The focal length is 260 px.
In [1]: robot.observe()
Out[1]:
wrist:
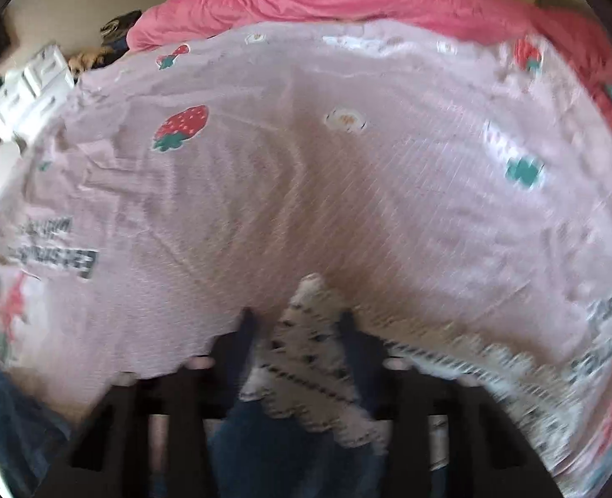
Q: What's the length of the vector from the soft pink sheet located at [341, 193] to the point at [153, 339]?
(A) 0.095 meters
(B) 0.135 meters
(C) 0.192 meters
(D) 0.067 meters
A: B
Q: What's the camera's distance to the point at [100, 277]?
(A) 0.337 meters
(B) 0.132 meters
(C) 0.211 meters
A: B
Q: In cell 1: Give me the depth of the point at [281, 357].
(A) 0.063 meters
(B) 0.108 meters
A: B
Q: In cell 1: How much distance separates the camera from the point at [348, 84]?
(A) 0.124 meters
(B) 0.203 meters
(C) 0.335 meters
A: B
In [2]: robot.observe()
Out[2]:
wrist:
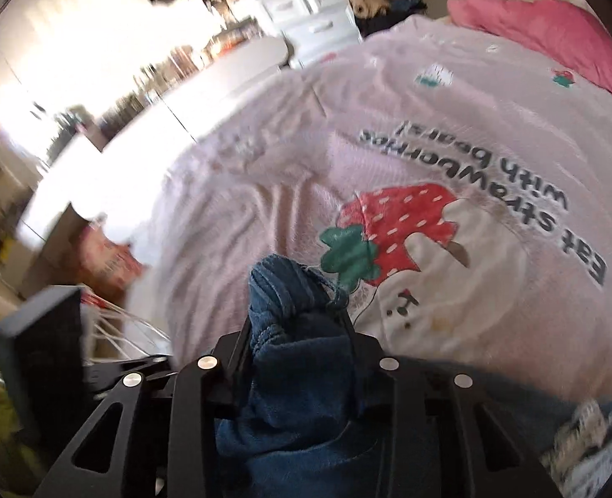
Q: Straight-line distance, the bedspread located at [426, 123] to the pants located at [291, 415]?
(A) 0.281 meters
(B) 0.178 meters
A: A
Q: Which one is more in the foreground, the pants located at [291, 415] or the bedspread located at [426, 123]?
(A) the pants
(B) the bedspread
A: A
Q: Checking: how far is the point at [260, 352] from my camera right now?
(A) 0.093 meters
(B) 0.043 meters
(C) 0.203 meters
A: A
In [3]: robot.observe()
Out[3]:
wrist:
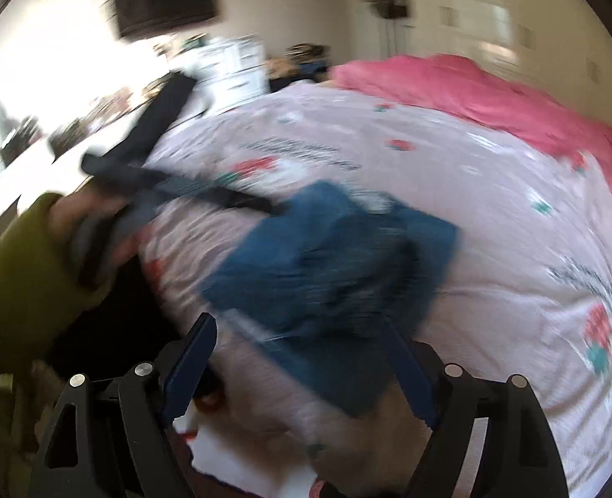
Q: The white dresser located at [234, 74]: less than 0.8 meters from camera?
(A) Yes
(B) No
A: B
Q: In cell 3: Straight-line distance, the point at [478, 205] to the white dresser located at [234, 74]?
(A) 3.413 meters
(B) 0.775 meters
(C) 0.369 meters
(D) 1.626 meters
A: D
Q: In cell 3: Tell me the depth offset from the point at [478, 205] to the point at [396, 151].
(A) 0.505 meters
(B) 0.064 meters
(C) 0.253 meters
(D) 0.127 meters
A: D
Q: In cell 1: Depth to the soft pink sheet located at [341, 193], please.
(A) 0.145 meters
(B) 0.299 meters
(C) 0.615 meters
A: A
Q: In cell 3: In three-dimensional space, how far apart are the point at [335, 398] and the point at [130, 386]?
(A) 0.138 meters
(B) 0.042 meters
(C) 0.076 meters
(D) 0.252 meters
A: A
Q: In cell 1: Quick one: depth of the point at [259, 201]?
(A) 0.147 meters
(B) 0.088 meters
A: A
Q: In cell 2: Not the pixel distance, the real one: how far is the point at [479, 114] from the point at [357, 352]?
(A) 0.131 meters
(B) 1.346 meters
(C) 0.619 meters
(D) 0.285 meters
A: D
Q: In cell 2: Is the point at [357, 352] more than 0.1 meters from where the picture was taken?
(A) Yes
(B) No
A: B
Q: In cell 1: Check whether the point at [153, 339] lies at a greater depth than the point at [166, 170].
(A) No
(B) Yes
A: A
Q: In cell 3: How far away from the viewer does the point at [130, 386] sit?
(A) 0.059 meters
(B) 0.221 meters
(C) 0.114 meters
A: A
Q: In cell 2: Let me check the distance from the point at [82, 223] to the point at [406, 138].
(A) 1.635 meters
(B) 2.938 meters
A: A
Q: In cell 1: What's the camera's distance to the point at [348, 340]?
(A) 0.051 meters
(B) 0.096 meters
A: B
